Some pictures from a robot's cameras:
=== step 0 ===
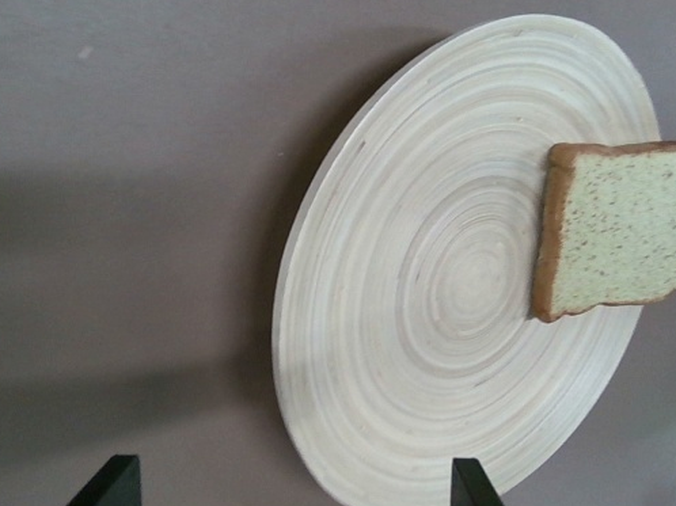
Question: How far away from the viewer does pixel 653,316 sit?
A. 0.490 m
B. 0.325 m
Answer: A

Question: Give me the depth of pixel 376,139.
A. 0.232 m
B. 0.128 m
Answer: A

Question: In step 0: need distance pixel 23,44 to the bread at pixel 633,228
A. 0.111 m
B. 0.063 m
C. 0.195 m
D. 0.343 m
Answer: D

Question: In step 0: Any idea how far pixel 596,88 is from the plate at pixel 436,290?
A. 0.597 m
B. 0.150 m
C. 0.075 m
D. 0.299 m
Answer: B

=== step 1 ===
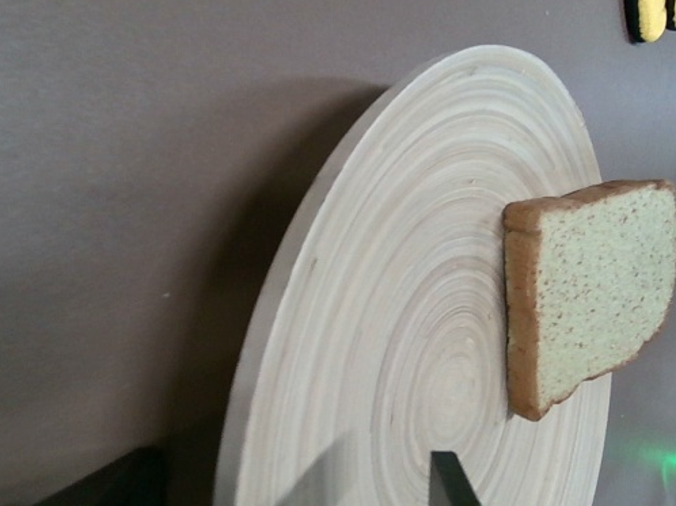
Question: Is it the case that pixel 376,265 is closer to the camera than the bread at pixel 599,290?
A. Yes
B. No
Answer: A

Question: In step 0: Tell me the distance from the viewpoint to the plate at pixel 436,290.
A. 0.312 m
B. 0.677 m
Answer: A

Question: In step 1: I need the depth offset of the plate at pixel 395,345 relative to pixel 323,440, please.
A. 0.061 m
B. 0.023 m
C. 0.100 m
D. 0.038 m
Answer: D

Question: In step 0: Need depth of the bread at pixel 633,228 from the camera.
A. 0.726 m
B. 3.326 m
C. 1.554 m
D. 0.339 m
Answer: D

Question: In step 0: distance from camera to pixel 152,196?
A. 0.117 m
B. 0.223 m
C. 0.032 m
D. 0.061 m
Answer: B

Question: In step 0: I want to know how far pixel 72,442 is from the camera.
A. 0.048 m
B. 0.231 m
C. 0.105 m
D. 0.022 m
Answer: B

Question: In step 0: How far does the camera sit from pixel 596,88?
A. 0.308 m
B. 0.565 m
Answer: A

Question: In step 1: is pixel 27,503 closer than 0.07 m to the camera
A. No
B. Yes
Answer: A

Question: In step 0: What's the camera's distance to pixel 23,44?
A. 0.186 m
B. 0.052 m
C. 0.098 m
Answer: A

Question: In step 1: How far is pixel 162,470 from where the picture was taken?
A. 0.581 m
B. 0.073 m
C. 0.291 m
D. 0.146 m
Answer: D

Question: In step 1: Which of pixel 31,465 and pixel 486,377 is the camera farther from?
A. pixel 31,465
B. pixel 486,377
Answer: B

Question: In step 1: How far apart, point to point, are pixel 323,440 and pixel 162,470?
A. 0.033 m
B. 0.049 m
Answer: B

